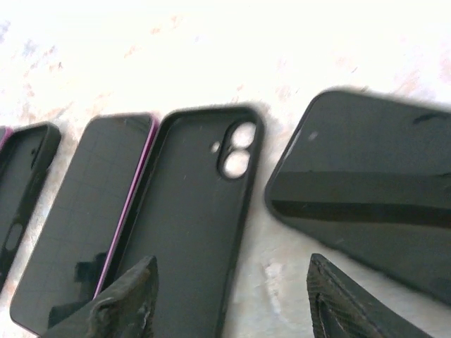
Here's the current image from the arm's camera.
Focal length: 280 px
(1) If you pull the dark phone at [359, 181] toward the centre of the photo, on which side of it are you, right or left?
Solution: left
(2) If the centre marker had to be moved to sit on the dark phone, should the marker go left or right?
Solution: right
